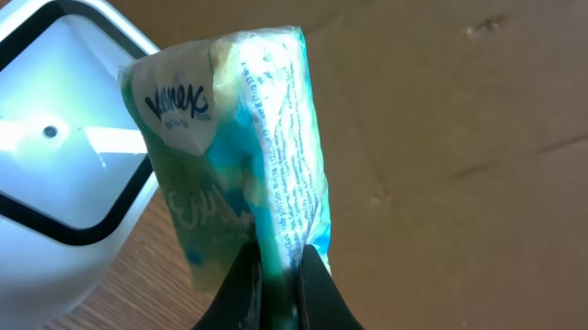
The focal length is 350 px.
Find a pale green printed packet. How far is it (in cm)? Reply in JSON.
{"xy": [219, 98], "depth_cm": 7.4}
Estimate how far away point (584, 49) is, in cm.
18.6
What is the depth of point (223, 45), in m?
0.073
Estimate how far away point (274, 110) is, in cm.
7.8
